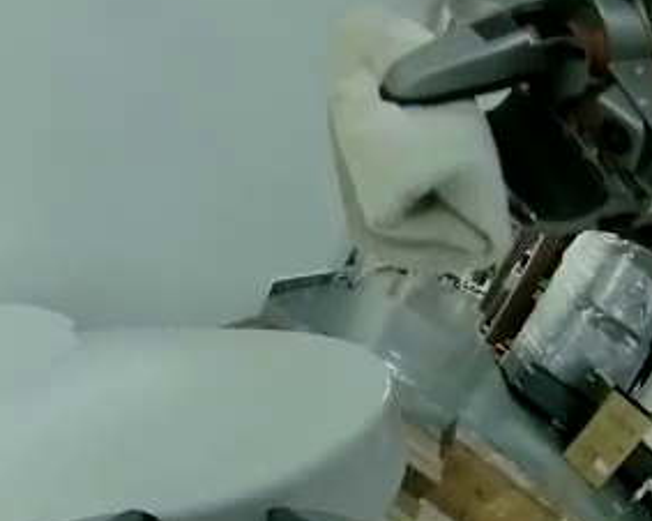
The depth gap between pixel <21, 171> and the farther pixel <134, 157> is 23.7 cm.
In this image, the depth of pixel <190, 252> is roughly 99.9 cm.
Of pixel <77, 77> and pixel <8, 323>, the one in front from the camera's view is pixel <8, 323>.
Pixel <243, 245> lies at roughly 125.3 cm from the camera.
